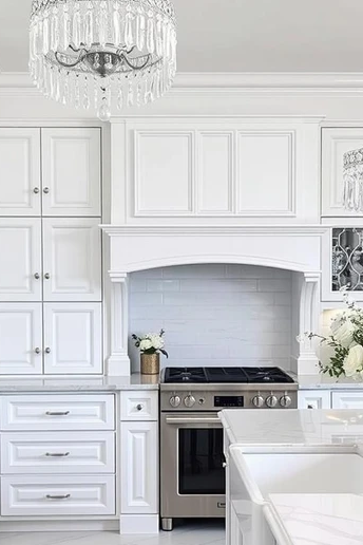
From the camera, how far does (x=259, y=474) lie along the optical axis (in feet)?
7.51

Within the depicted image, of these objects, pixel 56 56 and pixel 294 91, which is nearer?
pixel 56 56

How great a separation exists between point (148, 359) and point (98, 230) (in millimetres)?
886

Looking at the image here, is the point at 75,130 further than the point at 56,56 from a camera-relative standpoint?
Yes

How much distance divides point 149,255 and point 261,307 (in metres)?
0.97

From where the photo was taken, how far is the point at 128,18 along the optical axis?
1.87m

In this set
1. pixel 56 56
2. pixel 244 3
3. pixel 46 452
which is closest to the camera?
pixel 56 56

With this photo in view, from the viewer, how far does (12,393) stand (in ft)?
13.7

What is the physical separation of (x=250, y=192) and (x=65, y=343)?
151 cm

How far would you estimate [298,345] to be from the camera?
186 inches

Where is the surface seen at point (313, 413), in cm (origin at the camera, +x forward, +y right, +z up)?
(292, 55, -58)

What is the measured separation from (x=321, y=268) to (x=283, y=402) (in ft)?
3.00

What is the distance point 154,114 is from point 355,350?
2.76 meters

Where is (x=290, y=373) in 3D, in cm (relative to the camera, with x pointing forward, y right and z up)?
(469, 72, -67)

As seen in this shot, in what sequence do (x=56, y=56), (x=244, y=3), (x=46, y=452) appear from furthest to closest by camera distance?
(x=46, y=452) → (x=244, y=3) → (x=56, y=56)

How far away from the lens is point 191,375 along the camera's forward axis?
4444 mm

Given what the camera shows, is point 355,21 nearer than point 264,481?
No

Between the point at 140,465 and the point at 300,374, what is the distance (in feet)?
3.89

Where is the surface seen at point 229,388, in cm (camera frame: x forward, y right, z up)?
(418, 28, -69)

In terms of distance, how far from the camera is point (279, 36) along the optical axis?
13.0ft

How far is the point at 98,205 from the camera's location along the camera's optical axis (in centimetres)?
462

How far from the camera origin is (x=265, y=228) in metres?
4.41

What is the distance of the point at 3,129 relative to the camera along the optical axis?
460 centimetres
